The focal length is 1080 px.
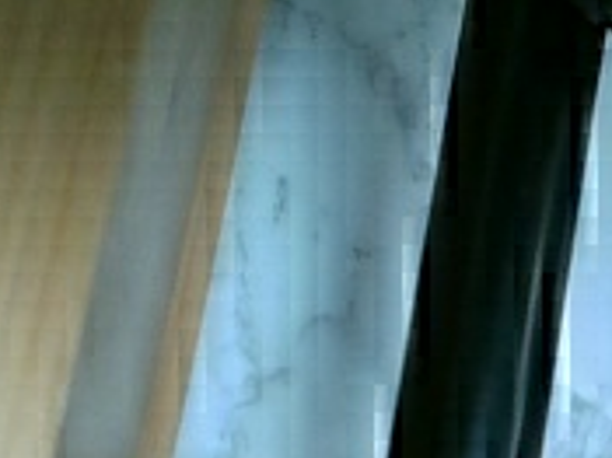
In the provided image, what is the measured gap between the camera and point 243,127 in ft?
0.78

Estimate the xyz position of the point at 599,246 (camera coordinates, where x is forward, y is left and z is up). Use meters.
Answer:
(0.238, -0.066, -0.004)

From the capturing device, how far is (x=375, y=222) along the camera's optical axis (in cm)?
23.5

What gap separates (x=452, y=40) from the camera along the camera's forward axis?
244 millimetres

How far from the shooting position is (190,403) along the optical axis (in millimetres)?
224

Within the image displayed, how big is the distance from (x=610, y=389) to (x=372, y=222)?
65mm

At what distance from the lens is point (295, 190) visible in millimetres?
235

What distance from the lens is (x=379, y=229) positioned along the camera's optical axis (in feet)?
0.77

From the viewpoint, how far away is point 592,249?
0.24 metres

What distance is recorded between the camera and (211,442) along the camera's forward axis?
22.3cm

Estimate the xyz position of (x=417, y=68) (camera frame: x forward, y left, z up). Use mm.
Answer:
(242, -25, 36)

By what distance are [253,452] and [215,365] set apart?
20 millimetres

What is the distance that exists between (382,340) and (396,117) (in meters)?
0.05

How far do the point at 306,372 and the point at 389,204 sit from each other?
0.04 meters

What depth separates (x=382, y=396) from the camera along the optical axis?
228 millimetres

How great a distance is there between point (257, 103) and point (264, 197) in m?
0.02

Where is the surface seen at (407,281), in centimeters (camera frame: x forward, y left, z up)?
(23.3, -2.2, -1.1)

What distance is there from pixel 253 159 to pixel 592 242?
77 millimetres
